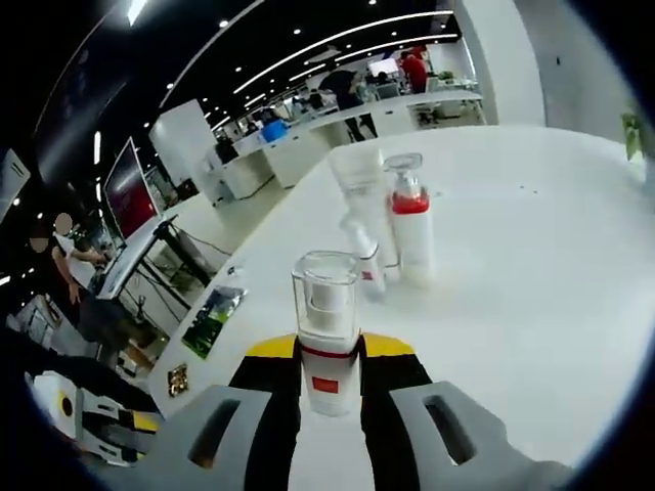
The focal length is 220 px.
[request] Depth estimate for the red-capped bottle at <411, 227>, please. Tell me briefly.
[reply] About 0.202 metres from the camera.
[request] Checking: how far is point <288, 206> from my camera right now? Tell me briefly.
[reply] Close to 0.633 metres.
